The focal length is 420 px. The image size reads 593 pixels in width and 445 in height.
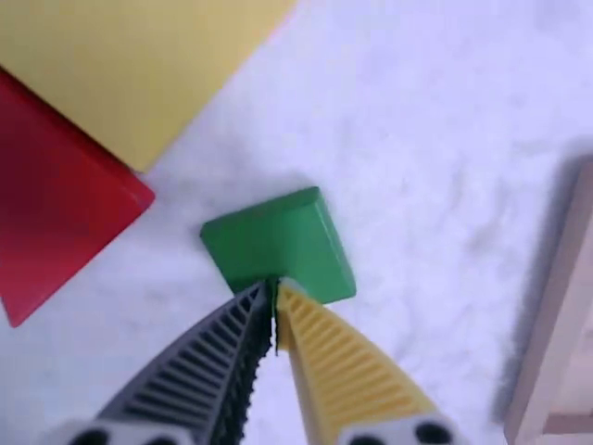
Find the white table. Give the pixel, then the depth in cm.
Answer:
[417,120], 10.8 cm

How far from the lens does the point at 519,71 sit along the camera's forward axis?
102 millimetres

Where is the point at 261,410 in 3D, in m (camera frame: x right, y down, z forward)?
(-0.014, 0.074, 0.167)

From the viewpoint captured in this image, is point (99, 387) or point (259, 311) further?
point (99, 387)

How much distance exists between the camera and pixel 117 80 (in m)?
0.096

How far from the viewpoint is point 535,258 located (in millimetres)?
129

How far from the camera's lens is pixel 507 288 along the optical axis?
0.443 feet

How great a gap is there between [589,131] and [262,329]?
100 mm

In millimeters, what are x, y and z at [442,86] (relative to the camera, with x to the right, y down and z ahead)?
(36, -34, 104)

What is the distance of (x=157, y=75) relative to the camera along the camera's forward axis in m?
0.095

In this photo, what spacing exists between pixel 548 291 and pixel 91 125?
139 mm

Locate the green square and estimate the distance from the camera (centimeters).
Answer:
(279, 244), 11.9 centimeters

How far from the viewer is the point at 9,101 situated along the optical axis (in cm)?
9.8

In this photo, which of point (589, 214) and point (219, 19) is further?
point (589, 214)

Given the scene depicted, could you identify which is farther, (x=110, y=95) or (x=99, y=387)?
(x=99, y=387)

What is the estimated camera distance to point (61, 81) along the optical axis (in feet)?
0.314

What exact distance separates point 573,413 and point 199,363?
0.155 metres

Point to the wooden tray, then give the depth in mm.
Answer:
(556,307), 128 mm

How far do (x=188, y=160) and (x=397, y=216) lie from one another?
0.201 ft

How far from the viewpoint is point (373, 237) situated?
0.414 ft
